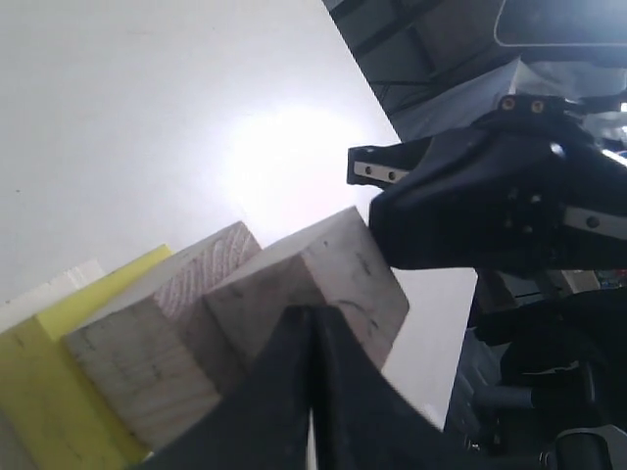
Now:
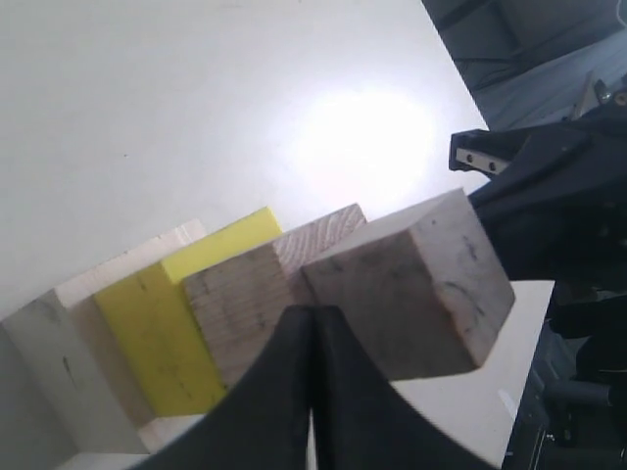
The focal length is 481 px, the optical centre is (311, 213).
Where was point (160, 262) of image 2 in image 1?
[35, 318]
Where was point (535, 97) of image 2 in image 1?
[450, 117]
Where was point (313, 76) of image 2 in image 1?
[230, 103]
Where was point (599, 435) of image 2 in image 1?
[525, 436]
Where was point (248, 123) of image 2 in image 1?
[160, 152]
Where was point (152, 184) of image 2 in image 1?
[50, 221]
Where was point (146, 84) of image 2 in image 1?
[43, 114]
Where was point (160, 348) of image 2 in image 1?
[44, 409]
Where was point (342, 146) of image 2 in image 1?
[262, 171]
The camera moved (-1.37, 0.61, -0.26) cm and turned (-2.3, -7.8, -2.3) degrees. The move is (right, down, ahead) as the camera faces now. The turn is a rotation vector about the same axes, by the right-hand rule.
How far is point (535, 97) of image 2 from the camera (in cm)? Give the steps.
In image 1: (450, 117)
Lens distortion: small
Corrected for the turn = (450, 117) rotated by (2.3, 7.8, 2.3) degrees = (530, 99)
Parallax in x = 530 - 535 = -5 px, too small to triangulate
Depth by eye ≈ 205.8 cm
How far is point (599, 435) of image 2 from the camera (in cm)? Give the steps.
In image 1: (525, 436)
Lens distortion: small
Corrected for the turn = (525, 436) rotated by (2.3, 7.8, 2.3) degrees = (594, 438)
Parallax in x = 594 - 599 = -5 px, too small to triangulate
Depth by eye ≈ 134.3 cm
